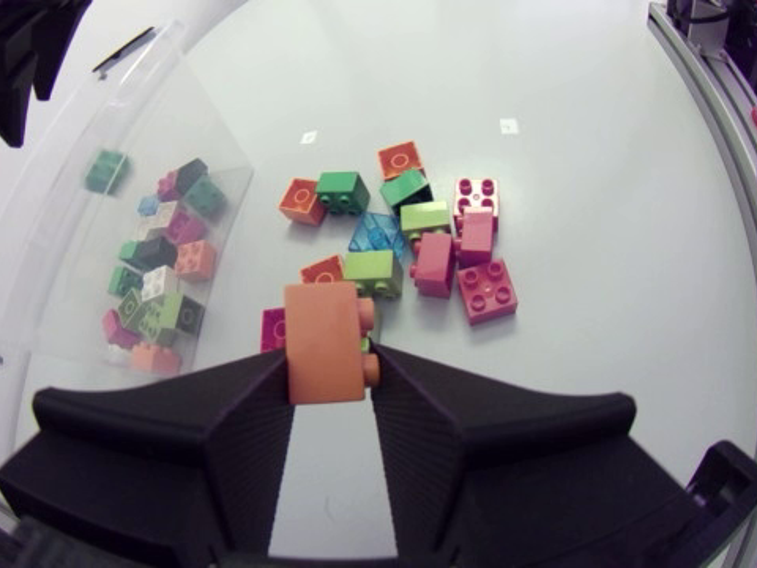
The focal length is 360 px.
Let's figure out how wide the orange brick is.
18 mm.
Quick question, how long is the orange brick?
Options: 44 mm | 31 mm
31 mm
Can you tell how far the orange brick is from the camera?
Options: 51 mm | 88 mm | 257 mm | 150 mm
88 mm
